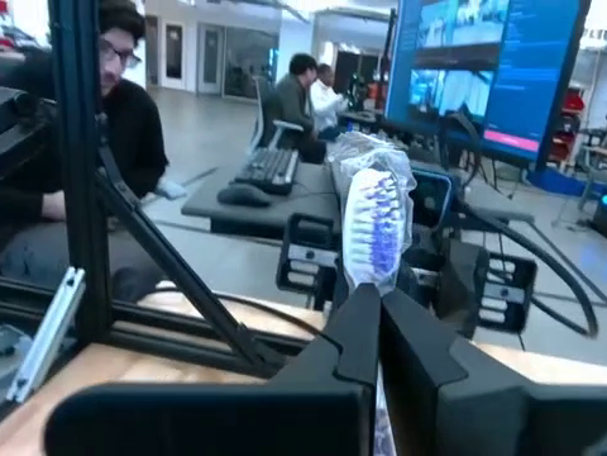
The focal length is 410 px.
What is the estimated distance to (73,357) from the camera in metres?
0.54

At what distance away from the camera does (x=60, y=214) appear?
1179 mm

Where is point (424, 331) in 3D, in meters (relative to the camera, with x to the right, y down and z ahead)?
(0.022, 0.019, 0.074)

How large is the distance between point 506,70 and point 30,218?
121.9cm

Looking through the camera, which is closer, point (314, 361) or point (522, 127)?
point (314, 361)

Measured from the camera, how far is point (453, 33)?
3.006 feet

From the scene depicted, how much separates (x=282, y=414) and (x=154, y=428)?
1.1 cm

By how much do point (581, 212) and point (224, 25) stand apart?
188.64 inches

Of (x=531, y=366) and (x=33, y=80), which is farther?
(x=33, y=80)

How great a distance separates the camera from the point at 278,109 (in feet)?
10.82

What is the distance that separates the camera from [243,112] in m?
5.27

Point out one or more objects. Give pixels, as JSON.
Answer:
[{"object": "toothbrush", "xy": [374, 234]}]

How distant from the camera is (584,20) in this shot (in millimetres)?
601

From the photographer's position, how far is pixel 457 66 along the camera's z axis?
906mm

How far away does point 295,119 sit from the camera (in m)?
3.27

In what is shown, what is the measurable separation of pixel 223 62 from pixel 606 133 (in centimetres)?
456.7

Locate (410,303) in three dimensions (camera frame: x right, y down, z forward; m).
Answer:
(0.023, 0.016, 0.088)

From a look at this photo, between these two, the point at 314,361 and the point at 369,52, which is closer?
the point at 314,361
